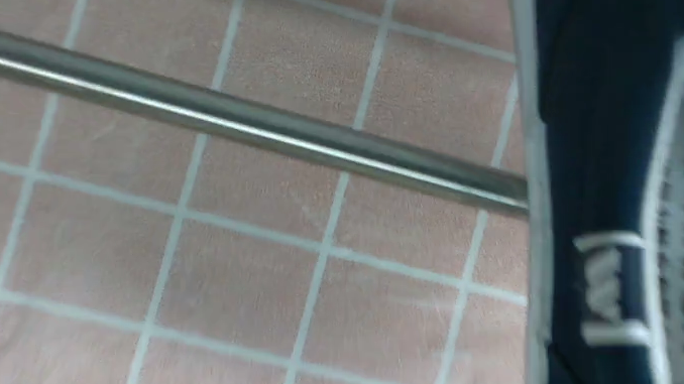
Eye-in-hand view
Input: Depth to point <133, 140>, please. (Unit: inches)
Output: 12.1 in
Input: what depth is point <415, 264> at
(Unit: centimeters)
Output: 30.6 cm
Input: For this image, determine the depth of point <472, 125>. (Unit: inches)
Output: 12.3 in
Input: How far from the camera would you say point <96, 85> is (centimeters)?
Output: 30.4 cm
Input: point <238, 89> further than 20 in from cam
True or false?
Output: False
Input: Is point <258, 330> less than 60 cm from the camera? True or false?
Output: True
